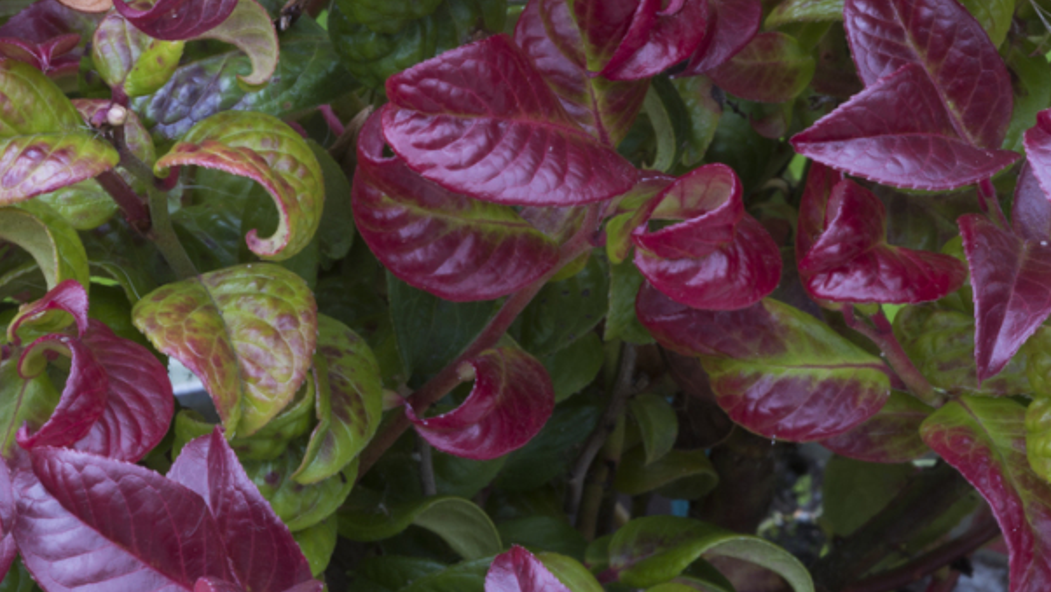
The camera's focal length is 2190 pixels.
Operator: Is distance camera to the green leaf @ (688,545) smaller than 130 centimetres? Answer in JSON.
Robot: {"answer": true}
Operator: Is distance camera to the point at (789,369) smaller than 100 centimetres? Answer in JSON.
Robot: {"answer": true}
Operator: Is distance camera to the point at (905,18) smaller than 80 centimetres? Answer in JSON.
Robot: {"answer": true}
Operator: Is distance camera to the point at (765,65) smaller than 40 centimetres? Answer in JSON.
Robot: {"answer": false}
